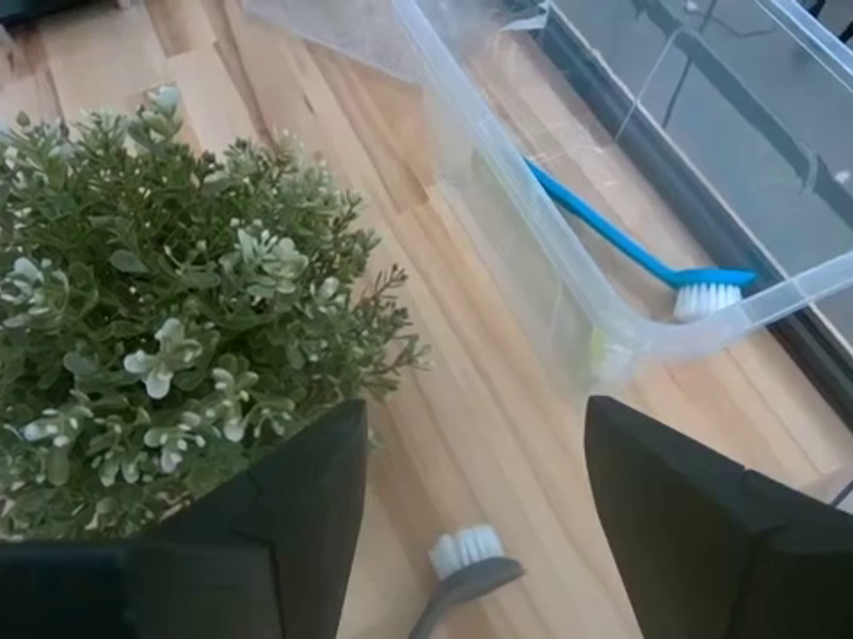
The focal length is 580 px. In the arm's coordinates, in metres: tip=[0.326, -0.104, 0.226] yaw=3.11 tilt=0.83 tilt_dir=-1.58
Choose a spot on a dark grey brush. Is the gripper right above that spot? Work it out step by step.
Dark grey brush: pixel (468, 560)
Going straight down, the gripper lands at: (459, 543)
Gap right in the image ≈ 0.004 m
Gap up in the image ≈ -0.008 m
Image right, in the arm's axes = (cos(yaw), sin(yaw)) = (cos(3.11), sin(3.11)) = (-1.000, 0.032)
Image up, in the arm's axes = (-sin(yaw), cos(yaw)) = (-0.032, -1.000)
Move = gap right × image right + gap up × image up = 0.004 × (-1.000, 0.032) + (-0.008) × (-0.032, -1.000) = (-0.004, 0.008) m
Target = tip + move = (0.326, -0.104) + (-0.004, 0.008) = (0.322, -0.096) m
Length of the move = √((-0.004)² + 0.008²) = 0.009 m
Lined up (within 0.02 m)? 0.009 < 0.02, so yes
